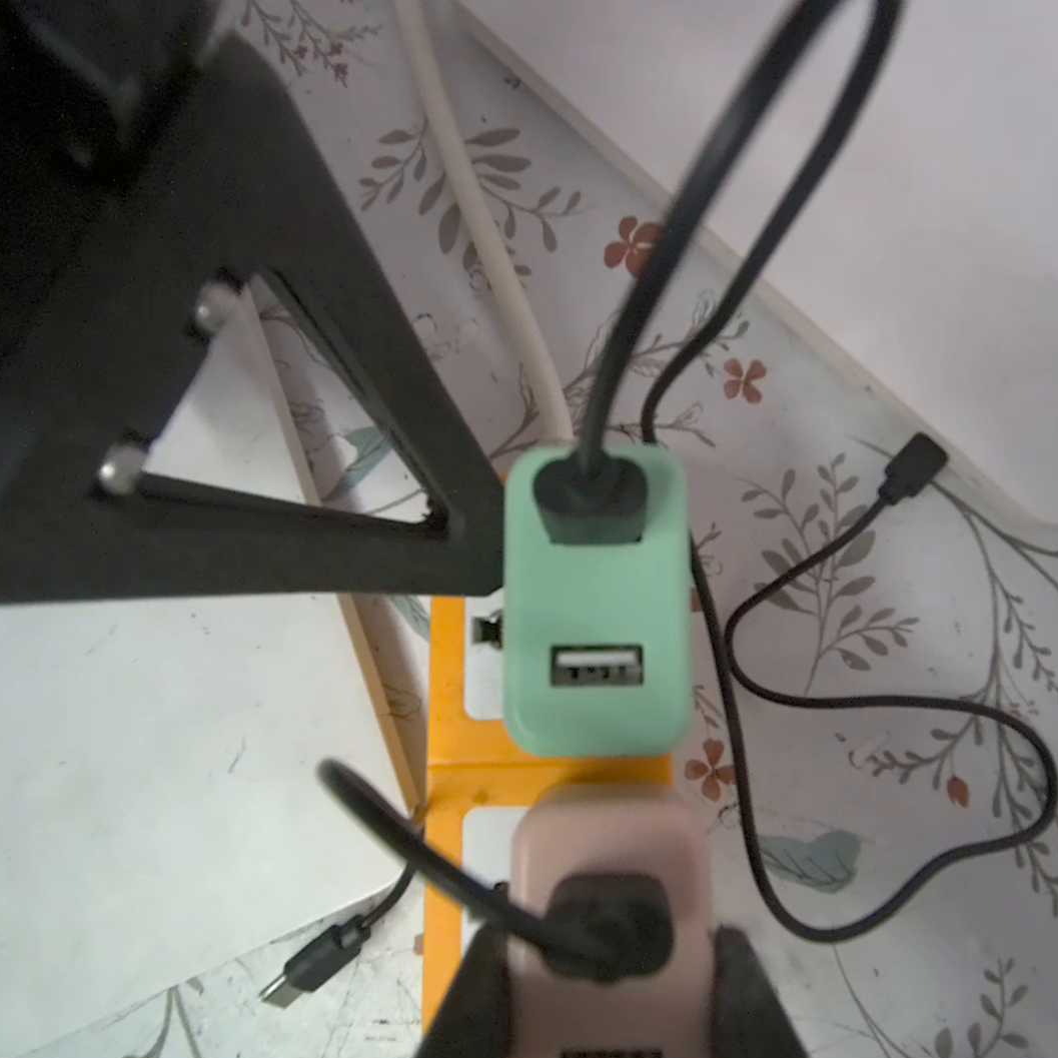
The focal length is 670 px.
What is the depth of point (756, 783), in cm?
16.1
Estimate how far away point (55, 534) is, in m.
0.076
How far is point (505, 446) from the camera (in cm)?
17.5
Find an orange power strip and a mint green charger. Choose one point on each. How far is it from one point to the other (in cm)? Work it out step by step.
Orange power strip: pixel (482, 769), depth ≈ 13.3 cm
Mint green charger: pixel (596, 636), depth ≈ 8.9 cm
Difference across the image ≈ 3.6 cm
Depth difference = 13.3 - 8.9 = 4.4 cm
Straight-line distance = √(difference across the image² + depth difference²) = √(3.6² + 4.4²) = 5.7 cm
